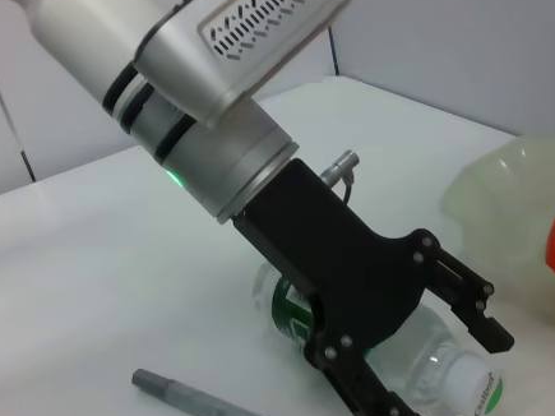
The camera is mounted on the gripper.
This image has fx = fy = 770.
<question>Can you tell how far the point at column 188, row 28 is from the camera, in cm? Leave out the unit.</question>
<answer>31.3</answer>
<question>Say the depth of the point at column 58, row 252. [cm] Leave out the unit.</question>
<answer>71.0</answer>
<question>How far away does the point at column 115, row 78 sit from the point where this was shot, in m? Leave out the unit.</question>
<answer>0.365</answer>
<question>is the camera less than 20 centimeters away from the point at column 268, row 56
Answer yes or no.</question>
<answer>No.</answer>
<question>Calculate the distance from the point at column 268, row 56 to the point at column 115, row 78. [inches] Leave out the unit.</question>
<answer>3.4</answer>
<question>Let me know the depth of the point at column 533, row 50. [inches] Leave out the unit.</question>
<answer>26.3</answer>
